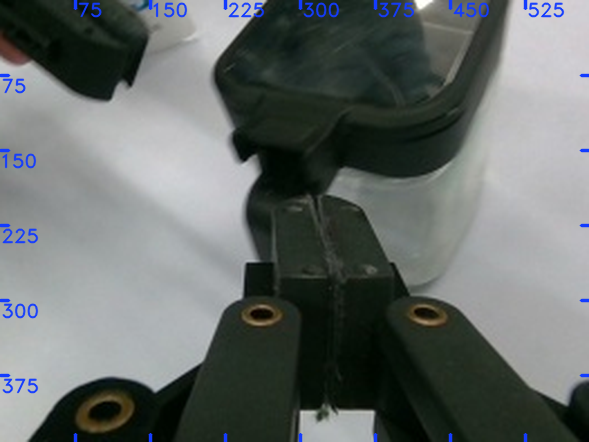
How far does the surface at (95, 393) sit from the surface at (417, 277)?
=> 13.8 cm
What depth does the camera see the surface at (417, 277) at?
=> 17.9 cm
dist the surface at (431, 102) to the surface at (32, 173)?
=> 23.7 cm
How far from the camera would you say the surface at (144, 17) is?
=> 28.9 cm
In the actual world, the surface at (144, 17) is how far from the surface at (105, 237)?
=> 14.4 cm
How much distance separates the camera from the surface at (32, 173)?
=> 27.1 cm
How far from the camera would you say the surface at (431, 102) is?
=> 12.4 cm
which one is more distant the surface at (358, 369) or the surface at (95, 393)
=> The surface at (358, 369)
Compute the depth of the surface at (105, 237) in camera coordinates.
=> 23.2 cm
